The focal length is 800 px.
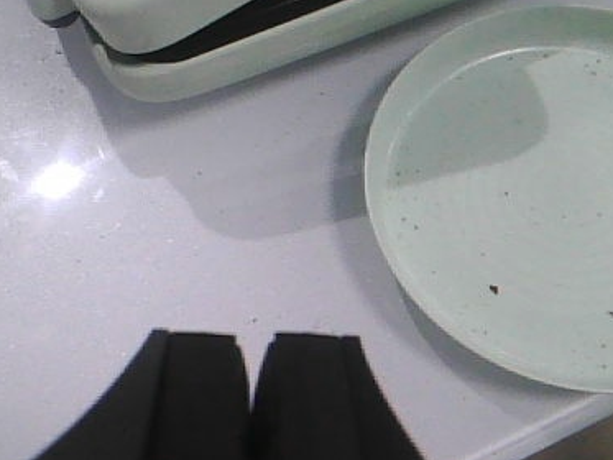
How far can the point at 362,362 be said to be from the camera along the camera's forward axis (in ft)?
0.35

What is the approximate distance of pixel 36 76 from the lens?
406 mm

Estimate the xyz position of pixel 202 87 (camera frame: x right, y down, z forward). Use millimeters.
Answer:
(-47, -64, 361)

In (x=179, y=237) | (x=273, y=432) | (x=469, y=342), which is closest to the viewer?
(x=273, y=432)

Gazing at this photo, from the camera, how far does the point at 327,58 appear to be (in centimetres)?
40.8

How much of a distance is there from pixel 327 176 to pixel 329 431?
29.6 cm

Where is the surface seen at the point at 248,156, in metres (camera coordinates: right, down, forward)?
(-0.028, -0.035, 0.387)

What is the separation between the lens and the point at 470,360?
35.1 cm

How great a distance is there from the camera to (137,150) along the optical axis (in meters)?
0.39

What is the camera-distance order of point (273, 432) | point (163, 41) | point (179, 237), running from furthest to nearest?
1. point (179, 237)
2. point (163, 41)
3. point (273, 432)

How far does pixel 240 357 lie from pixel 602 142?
31.7 centimetres

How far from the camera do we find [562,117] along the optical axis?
15.31 inches

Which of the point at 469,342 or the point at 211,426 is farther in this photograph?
the point at 469,342

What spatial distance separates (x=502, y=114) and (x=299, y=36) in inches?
4.21

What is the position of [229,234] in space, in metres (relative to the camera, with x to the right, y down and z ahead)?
(-0.036, 0.002, 0.373)

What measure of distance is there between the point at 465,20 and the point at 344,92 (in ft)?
0.24

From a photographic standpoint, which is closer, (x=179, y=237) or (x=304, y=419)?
(x=304, y=419)

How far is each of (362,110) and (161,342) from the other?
300mm

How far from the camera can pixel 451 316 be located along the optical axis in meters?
0.35

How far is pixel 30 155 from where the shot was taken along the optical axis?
0.39 meters

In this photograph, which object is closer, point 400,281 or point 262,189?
point 400,281

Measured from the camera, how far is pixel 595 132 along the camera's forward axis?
38.6 centimetres

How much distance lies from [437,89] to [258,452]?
321mm
